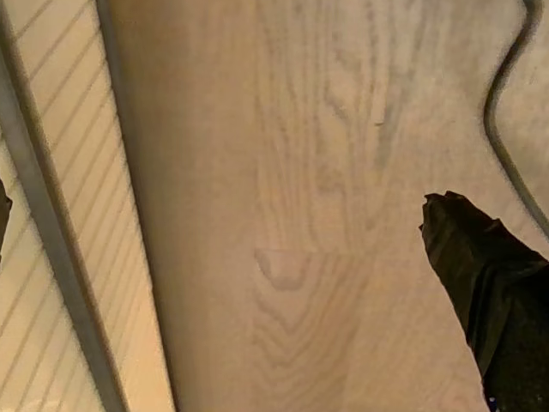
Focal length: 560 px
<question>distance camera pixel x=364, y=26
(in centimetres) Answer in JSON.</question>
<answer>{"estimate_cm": 45.1}</answer>
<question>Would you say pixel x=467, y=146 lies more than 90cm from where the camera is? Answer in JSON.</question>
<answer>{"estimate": false}</answer>
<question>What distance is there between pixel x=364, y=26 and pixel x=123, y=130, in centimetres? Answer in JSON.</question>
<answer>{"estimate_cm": 22.7}</answer>
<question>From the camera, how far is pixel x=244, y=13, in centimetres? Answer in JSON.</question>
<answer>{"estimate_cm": 44.4}</answer>
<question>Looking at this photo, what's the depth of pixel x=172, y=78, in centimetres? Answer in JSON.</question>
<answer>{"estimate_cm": 48.1}</answer>
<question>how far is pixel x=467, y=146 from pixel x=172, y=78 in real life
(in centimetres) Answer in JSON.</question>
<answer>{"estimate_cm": 26.0}</answer>
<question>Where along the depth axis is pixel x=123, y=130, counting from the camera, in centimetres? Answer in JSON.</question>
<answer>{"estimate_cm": 51.9}</answer>
